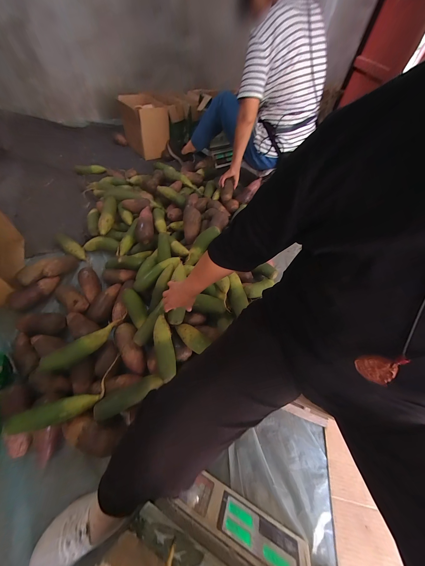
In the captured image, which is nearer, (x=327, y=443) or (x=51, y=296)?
(x=327, y=443)

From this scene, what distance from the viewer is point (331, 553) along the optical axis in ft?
1.498

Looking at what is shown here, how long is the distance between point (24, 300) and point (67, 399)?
1.428 ft

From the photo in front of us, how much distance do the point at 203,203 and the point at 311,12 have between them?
825 millimetres

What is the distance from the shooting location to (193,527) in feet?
1.319

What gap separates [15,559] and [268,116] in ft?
5.286

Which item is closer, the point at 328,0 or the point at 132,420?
the point at 132,420

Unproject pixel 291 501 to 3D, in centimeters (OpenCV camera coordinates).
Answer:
(19.4, 53.5, 49.8)

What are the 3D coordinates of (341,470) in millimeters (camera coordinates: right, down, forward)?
(344, 500, 542)

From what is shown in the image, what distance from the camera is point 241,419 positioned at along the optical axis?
293 mm

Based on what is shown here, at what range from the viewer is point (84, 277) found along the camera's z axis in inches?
30.57

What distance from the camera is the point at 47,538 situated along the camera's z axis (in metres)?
0.425

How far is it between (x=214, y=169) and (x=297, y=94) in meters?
0.708

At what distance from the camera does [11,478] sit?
0.496m

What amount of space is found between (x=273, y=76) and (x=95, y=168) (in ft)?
3.727

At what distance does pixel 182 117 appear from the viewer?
1.721m

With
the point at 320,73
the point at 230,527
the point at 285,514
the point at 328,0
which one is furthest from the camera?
the point at 328,0

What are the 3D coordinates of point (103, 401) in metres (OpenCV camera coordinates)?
(-0.274, 0.300, 0.514)

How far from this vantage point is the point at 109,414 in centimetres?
50.0

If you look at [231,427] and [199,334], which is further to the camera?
[199,334]

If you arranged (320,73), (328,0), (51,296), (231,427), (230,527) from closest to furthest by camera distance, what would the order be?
(231,427), (230,527), (51,296), (320,73), (328,0)

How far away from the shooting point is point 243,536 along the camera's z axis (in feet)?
1.400

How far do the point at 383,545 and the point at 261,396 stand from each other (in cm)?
54.7
